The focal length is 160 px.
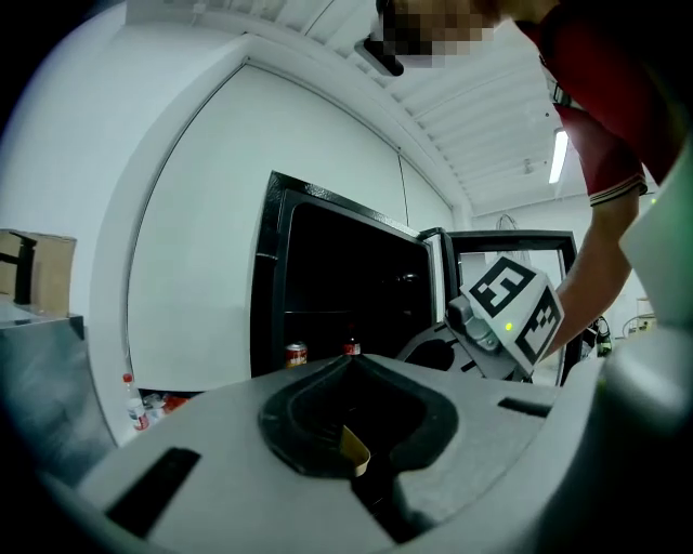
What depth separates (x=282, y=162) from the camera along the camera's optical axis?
752 mm

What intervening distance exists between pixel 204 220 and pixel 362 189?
100.1 cm

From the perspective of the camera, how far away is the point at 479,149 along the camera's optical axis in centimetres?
153.7

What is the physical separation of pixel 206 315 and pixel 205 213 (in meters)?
0.415

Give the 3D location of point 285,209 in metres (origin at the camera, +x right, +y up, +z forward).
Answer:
(-0.075, 0.081, 0.181)

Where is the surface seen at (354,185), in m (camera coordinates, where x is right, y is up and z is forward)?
(0.047, 0.649, 1.077)

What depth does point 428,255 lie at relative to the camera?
1.223 feet

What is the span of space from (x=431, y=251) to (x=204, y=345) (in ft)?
2.734

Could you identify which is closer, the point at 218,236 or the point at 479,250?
the point at 479,250

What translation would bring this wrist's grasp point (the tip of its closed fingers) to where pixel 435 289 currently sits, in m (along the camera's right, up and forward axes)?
(0.209, 0.021, 0.265)

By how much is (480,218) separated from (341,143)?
3.366 m

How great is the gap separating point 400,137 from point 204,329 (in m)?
2.247

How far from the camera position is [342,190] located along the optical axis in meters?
1.000

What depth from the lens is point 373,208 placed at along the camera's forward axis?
1.172m

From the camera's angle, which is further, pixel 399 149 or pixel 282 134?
pixel 399 149

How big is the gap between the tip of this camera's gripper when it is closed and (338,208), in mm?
194

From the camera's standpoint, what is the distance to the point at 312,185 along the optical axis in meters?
0.205

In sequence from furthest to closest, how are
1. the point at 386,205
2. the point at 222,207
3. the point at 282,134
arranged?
the point at 386,205 > the point at 282,134 > the point at 222,207

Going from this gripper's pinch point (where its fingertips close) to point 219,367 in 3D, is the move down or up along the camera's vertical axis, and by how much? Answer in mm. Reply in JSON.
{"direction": "down", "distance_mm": 305}

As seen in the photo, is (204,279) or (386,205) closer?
(204,279)

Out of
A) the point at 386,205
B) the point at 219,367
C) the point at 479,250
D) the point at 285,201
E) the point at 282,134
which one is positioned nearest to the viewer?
the point at 285,201

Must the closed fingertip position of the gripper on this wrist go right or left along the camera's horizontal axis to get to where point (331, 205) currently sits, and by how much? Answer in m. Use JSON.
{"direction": "left", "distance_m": 0.031}

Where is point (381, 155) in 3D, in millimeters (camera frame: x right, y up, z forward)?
(326, 1176, 1355)

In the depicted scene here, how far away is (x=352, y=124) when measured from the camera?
45.37 inches

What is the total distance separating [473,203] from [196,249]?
4.115m

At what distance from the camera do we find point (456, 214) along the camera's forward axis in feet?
8.266

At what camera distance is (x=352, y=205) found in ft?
0.800
